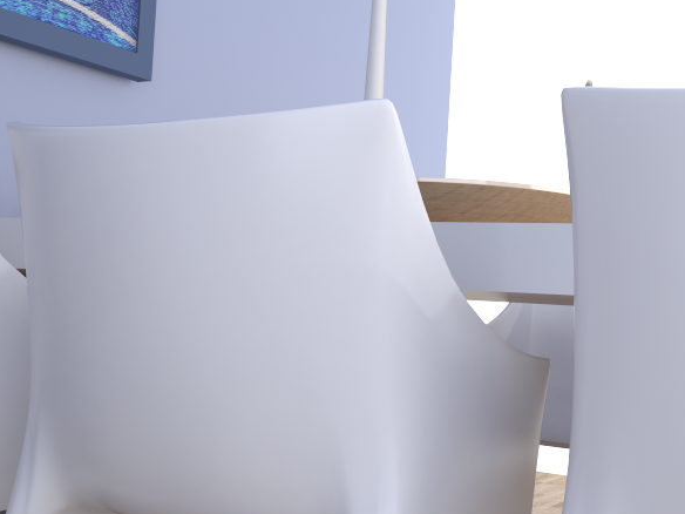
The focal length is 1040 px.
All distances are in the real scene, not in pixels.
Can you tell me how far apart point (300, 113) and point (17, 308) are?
1.84 feet

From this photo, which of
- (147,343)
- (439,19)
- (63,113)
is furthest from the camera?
(439,19)

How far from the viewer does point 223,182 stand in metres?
0.83

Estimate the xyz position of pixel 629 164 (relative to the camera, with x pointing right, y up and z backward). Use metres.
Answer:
(0.19, 0.06, -0.69)

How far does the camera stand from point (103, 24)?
2.65m

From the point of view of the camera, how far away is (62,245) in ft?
3.09

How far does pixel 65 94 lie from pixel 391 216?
6.53ft

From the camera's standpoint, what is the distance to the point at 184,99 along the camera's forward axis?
3.02 m

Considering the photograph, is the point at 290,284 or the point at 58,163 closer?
the point at 290,284

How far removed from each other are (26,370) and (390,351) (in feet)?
1.88

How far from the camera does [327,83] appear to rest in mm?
3667

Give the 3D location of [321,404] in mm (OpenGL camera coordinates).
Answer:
(-17, -119, -838)

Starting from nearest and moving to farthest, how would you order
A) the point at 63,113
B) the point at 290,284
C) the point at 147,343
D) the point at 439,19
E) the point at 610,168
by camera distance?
the point at 610,168 → the point at 290,284 → the point at 147,343 → the point at 63,113 → the point at 439,19

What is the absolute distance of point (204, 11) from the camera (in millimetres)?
3089

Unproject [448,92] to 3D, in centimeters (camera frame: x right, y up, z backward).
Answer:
(45, 70, -447)

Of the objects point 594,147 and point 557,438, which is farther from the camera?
point 557,438

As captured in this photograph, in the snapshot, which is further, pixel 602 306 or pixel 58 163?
pixel 58 163

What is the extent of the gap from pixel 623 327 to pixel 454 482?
0.26 m

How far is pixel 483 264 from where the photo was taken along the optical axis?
102cm

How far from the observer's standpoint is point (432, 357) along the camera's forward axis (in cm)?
87

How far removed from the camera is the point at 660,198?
2.19 ft

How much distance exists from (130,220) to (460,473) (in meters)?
0.36

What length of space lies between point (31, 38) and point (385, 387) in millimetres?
1888
